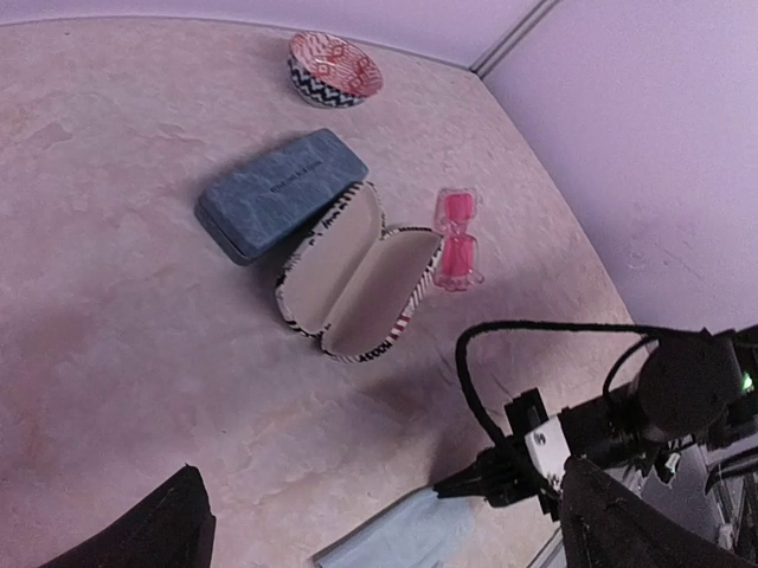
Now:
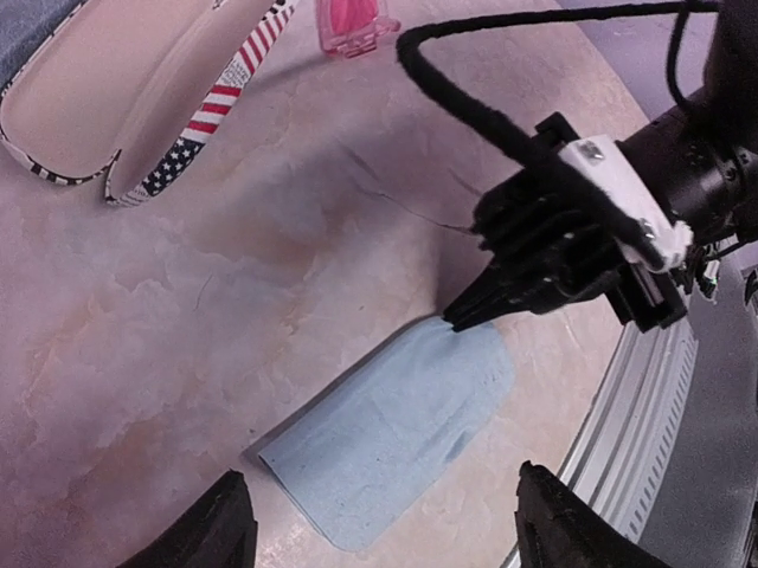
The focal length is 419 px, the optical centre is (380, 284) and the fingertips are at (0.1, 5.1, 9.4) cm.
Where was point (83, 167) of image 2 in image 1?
[310, 327]
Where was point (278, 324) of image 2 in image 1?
[392, 442]
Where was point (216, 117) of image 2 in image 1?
[398, 332]
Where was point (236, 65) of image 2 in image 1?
[410, 305]
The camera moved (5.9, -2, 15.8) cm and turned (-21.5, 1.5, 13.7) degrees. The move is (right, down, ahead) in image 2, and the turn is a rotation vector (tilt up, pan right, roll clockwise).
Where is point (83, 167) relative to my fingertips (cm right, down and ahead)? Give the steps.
Same point in image 1: (310, 327)
Lens distortion: too large to triangulate
Depth by eye ≈ 14.3 cm
Right of the camera ≈ -12.7 cm
Down from the camera ≈ -5.0 cm
From the fingertips = (right, down, depth) - fingertips = (-12.7, -5.0, 14.3) - (0.1, 5.1, 9.4) = (-12.8, -10.1, 4.9) cm
Would closing now pinch that exact spot? no
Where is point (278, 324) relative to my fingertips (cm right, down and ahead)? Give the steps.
Same point in image 1: (392, 442)
Lens distortion: small
Without the rotation = (392, 442) rotated by (21.5, -1.5, -13.7) degrees = (397, 274)
Shift in x = 397 - 278 = 119 px
Pixels from centre = 397 - 380 = 17 px
Depth = (focal length · move right - pixels from centre · move ahead) / shift = (419 · 5.9 - 17 · 15.8) / 119 = (2472.1 - 268.6) / 119 = 2203.5 / 119 = 18.5 cm
Right of the camera = (x - centre x) · depth / focal length = (278 - 380) · 18.5 / 419 = -4.5 cm
Down from the camera = (y - centre y) · depth / focal length = (324 - 284) · 18.5 / 419 = 1.8 cm
From the fingertips = (right, down, depth) - fingertips = (-4.5, 1.8, 18.5) - (0.1, 5.1, 9.4) = (-4.6, -3.3, 9.1) cm
Would closing now pinch that exact spot? no
